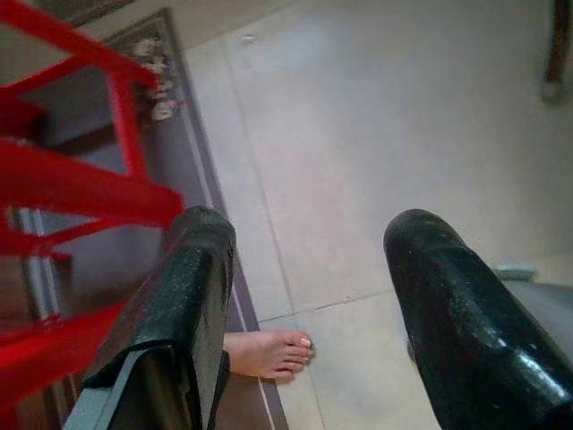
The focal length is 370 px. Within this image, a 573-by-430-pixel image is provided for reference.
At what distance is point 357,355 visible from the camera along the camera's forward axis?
64.8 centimetres

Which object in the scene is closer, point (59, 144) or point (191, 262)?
point (191, 262)

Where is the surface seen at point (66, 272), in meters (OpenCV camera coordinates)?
(-0.523, 0.140, 0.843)

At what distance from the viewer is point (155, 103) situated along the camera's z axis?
793mm

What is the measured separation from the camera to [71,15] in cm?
87.0

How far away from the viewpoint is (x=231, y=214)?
28.65 inches

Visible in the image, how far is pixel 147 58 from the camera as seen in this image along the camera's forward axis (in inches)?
31.87

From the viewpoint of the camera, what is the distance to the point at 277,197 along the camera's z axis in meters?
0.702

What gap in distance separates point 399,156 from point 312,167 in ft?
0.517

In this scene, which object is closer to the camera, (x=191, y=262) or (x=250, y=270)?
(x=191, y=262)

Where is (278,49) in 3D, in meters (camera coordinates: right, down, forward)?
(-0.023, -0.327, 0.728)

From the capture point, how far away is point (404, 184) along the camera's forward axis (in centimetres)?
63.9

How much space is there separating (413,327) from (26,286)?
1.036 metres

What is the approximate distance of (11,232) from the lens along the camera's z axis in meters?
0.809

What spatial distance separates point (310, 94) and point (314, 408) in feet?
1.928

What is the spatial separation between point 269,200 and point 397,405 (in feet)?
1.410

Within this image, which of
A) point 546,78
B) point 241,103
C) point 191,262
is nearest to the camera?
point 191,262

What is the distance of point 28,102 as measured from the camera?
2.750ft

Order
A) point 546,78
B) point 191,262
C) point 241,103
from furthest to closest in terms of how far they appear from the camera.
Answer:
point 241,103, point 546,78, point 191,262

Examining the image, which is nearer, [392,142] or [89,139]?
[392,142]

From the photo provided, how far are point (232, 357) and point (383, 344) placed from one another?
10.59 inches

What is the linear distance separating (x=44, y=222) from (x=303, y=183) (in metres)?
0.637

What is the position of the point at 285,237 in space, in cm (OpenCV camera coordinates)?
(-1.0, 4.7, 69.3)
